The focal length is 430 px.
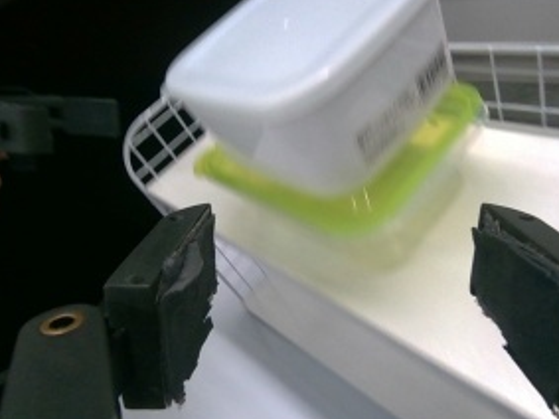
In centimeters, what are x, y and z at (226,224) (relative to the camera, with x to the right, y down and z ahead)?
(-3.7, 1.0, 30.7)

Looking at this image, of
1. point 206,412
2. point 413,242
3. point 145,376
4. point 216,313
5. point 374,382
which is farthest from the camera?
point 216,313

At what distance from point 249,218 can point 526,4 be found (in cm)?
166.9

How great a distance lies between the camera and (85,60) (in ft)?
3.592

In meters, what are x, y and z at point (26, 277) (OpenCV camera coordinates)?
(-0.652, 0.176, 1.150)

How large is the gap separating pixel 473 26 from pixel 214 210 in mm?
1719

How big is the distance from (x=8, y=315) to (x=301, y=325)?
40.31 inches

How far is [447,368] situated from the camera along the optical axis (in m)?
0.174

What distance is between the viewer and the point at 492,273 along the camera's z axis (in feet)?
0.296

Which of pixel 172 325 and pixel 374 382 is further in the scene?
pixel 374 382

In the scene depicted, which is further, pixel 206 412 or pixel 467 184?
pixel 206 412

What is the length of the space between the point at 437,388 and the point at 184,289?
333 mm

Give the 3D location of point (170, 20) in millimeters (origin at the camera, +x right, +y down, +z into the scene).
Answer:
(-298, -521, 1202)

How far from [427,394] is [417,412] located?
0.054 feet

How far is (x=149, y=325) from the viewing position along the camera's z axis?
71 mm

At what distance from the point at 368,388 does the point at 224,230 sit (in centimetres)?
19.8

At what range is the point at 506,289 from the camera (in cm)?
8.5

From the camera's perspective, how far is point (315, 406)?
0.400m

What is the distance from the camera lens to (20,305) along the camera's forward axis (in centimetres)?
116.8

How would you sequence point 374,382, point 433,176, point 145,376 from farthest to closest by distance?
point 374,382 > point 433,176 > point 145,376

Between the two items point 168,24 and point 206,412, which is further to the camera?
point 168,24

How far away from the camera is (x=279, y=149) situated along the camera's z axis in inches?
7.57

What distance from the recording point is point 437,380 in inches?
13.83
